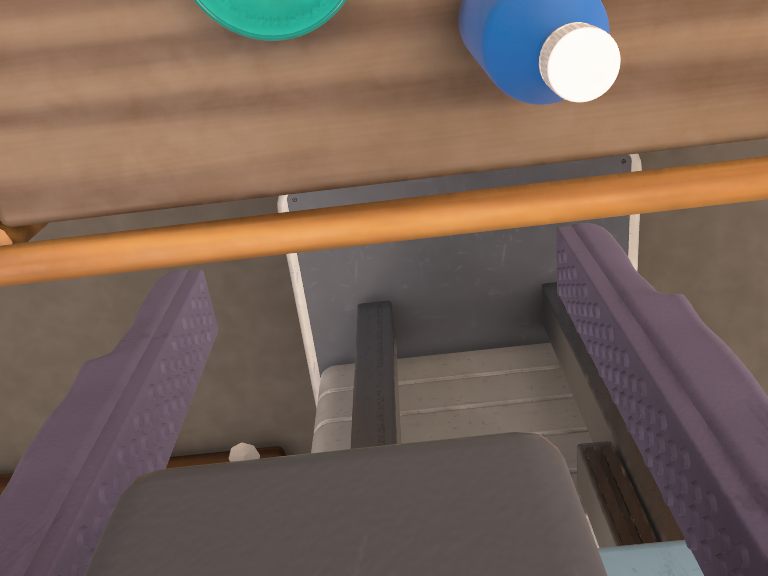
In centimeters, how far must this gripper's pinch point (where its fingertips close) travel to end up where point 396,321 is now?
102.1

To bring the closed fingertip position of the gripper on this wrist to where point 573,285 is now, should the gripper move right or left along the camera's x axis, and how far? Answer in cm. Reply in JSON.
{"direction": "right", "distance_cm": 4.0}

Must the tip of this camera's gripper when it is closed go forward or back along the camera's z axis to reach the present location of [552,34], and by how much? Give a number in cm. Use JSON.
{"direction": "forward", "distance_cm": 17.3}

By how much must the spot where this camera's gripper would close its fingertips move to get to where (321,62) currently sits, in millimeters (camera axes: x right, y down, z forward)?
(-47, -168, 373)

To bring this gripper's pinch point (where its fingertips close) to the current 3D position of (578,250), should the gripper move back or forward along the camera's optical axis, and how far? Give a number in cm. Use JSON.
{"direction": "back", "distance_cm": 1.8}

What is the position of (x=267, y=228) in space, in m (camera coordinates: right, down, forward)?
(-0.095, -0.048, 0.586)

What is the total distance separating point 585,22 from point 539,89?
0.133ft

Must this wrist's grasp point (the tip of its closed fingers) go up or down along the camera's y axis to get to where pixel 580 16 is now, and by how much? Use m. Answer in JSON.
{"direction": "up", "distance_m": 0.135}

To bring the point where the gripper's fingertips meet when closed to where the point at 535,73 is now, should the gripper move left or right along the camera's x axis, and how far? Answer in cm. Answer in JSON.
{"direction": "right", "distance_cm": 7.8}

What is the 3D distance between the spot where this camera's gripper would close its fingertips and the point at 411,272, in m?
0.981

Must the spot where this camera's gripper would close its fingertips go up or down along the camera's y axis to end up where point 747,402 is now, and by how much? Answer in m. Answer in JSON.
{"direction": "down", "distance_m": 0.018}

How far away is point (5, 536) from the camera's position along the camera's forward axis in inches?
3.64

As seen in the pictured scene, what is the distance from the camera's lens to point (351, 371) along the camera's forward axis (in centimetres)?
119.6

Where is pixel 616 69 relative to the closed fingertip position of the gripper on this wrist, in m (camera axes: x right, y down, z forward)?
(0.108, -0.099, 0.163)

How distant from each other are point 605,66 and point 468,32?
15.7cm

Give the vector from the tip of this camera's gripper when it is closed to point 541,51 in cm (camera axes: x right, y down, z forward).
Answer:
(7.6, -11.2, 17.7)

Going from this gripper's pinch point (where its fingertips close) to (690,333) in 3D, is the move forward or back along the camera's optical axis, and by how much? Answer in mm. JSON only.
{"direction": "back", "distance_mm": 52}

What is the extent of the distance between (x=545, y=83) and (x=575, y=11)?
0.122 ft

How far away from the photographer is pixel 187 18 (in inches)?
20.74

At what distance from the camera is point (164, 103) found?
0.554 metres
